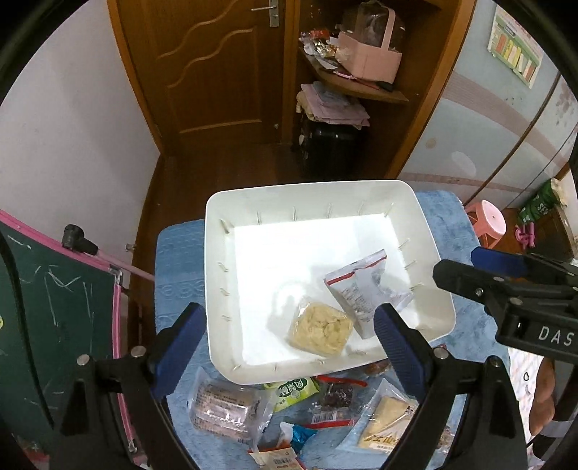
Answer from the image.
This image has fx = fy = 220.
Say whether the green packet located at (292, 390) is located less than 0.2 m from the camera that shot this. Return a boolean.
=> false
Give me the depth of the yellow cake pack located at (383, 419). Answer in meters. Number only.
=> 0.215
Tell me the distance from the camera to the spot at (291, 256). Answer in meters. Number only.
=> 0.344
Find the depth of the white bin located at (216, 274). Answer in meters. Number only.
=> 0.279
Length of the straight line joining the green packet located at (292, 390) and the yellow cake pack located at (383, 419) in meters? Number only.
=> 0.139
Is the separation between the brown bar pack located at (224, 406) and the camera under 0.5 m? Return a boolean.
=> true
